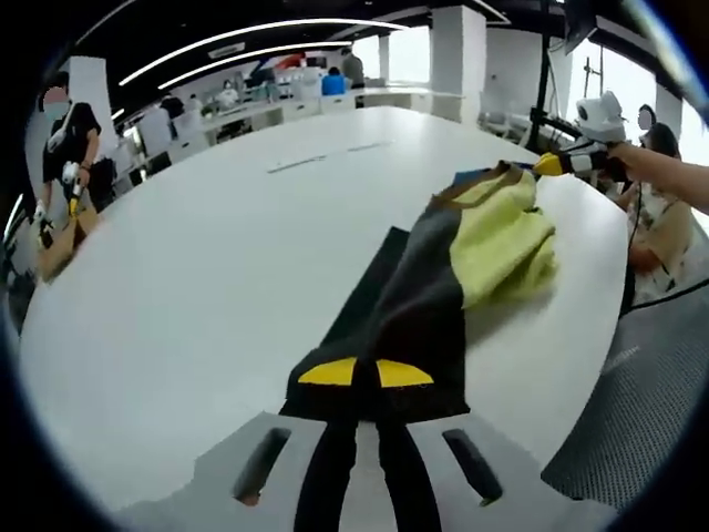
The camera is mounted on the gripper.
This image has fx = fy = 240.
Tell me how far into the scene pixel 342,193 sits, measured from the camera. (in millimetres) 337 millimetres.
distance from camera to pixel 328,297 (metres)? 0.202 metres.
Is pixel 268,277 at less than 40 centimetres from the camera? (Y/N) Y.
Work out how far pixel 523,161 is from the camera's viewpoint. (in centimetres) 46.9 centimetres.
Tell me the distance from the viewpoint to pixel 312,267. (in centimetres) 22.9 centimetres.
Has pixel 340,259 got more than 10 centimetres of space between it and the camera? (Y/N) Y.
